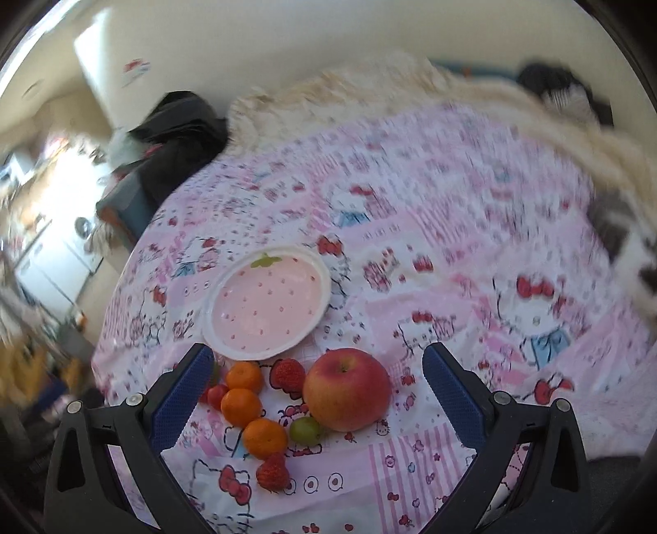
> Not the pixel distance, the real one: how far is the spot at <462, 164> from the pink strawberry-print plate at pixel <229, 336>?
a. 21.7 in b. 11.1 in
a.
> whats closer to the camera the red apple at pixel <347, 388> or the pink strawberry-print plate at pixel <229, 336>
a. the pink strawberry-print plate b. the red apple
b.
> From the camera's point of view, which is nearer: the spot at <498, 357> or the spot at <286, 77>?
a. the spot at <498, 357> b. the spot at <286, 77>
a.
